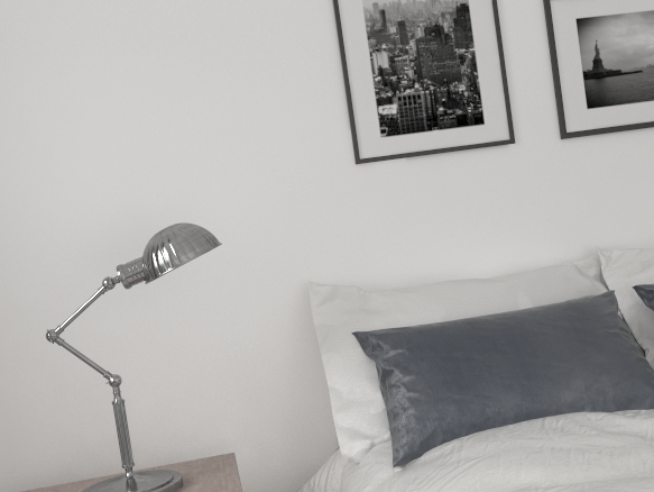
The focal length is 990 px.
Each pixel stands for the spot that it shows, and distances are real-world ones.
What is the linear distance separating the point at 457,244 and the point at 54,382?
135cm

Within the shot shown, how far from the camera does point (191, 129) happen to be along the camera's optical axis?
3.17m

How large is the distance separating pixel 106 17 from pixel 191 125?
414 millimetres

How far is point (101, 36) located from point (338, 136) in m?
0.79

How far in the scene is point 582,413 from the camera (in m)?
2.62

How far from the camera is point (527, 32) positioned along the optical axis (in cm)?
331

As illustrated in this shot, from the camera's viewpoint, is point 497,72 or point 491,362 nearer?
point 491,362

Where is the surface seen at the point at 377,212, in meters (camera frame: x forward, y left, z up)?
(3.25, -0.17, 0.11)

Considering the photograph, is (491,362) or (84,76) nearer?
(491,362)

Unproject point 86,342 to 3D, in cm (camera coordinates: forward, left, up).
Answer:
(314, 74, -30)

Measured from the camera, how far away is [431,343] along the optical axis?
276cm

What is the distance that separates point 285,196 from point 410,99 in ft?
1.70

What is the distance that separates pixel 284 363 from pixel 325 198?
549mm

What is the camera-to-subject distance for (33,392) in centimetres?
312

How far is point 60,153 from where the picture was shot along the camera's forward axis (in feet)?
10.2

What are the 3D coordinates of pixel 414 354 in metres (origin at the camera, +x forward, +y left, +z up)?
(2.74, -0.24, -0.30)

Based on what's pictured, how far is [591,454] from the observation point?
2.38m

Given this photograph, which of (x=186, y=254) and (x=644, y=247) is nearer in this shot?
(x=186, y=254)

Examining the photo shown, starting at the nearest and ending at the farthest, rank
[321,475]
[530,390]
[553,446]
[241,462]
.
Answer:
[553,446] < [530,390] < [321,475] < [241,462]

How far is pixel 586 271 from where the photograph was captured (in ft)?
10.7

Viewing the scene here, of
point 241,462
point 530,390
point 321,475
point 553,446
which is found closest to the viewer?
point 553,446

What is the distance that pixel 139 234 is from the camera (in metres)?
3.15

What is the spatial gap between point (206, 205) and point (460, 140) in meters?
0.86
